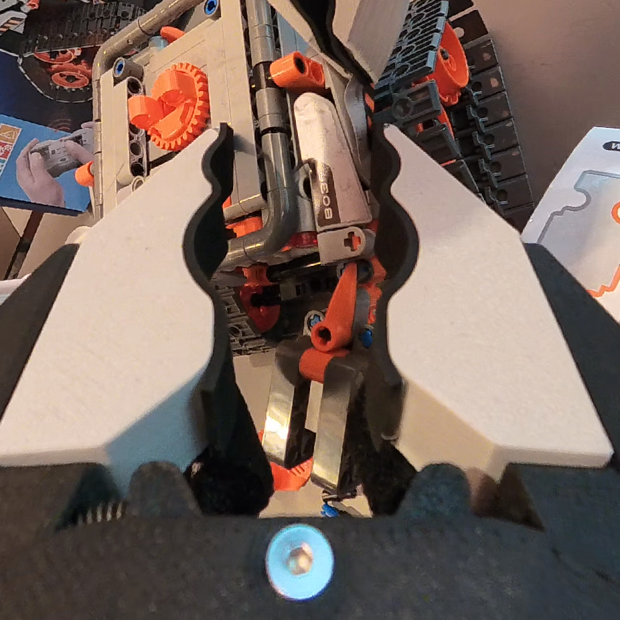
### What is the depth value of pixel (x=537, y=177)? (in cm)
20.5 cm

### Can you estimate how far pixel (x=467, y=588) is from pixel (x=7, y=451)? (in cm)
5.1 cm

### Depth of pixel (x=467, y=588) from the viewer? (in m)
0.055 m

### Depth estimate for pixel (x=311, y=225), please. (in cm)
14.2 cm

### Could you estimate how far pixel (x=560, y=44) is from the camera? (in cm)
19.5 cm

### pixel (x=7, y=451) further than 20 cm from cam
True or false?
false

